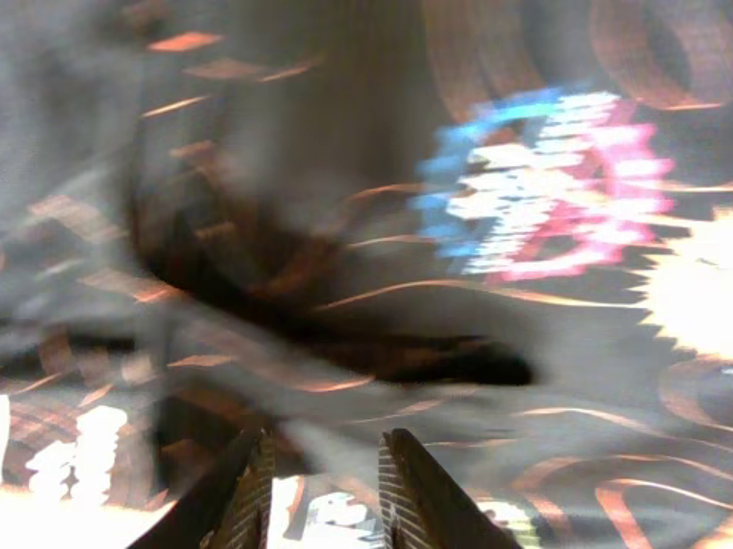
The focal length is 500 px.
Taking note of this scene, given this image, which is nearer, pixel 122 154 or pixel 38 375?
pixel 122 154

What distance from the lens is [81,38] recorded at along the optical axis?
10.6 centimetres

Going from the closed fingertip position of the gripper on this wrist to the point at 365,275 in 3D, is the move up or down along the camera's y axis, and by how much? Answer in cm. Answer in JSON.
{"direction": "up", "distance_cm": 3.4}

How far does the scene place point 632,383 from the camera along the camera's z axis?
5.96 inches

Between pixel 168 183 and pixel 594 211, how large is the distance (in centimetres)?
10.6

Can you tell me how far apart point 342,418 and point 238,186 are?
0.080 meters

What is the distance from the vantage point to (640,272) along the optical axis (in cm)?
13.4

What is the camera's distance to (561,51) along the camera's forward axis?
0.361 ft

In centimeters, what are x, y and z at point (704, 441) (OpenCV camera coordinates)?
(10.4, 5.2, 16.2)

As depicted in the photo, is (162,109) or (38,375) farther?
(38,375)

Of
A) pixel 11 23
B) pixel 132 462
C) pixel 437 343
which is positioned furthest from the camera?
pixel 132 462

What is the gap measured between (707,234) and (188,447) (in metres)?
0.163

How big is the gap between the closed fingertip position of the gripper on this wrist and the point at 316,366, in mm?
53

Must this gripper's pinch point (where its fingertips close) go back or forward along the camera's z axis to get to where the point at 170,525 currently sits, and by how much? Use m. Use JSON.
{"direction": "back", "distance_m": 0.038}

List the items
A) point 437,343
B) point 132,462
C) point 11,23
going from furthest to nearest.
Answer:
point 132,462, point 437,343, point 11,23

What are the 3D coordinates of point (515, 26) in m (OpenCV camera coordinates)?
(0.031, -0.053, 0.108)

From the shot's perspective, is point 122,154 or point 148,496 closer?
point 122,154

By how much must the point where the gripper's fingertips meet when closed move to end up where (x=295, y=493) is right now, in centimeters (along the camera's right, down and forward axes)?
(-1.7, 4.3, 7.8)

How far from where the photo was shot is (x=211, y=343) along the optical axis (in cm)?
14.3

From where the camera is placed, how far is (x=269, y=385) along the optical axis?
15.0 centimetres

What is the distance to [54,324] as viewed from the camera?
0.141 metres

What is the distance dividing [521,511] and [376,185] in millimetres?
129

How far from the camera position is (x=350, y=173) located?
0.397 feet

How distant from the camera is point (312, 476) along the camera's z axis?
16.9 cm

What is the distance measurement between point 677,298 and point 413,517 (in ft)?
0.348

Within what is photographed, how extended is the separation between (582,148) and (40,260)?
0.145m

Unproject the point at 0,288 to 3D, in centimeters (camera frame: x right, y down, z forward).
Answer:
(-10.7, 0.4, 13.6)
